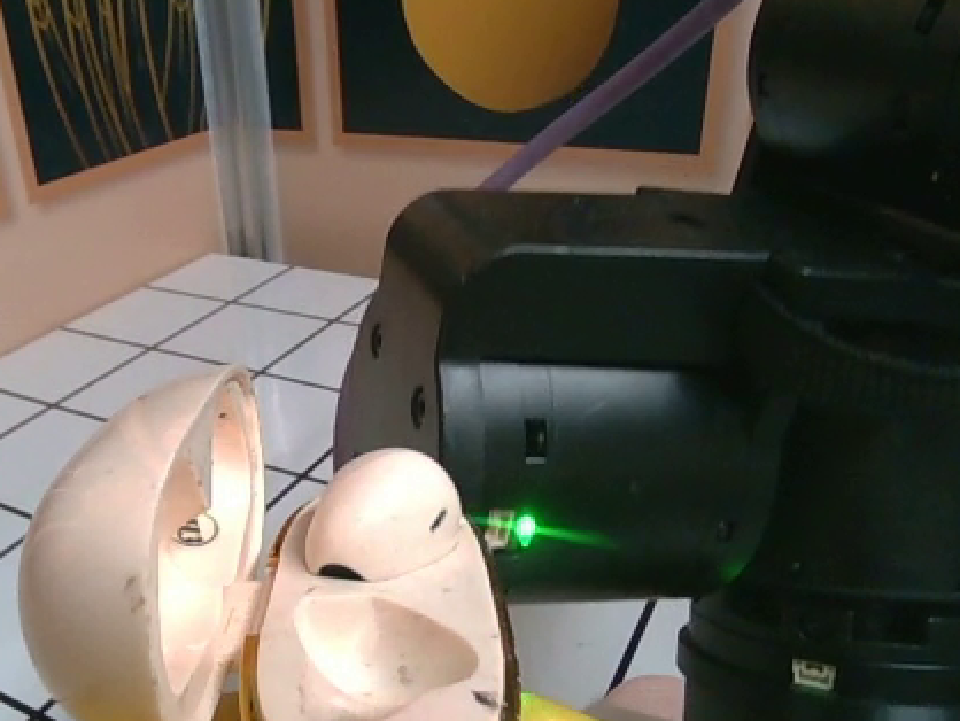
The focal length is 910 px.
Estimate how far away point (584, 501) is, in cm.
13.8
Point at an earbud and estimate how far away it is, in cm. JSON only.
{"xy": [389, 513], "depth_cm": 8.9}
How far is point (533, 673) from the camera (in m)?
0.37
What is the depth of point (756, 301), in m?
0.14
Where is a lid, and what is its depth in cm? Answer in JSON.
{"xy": [138, 588], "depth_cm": 6.2}
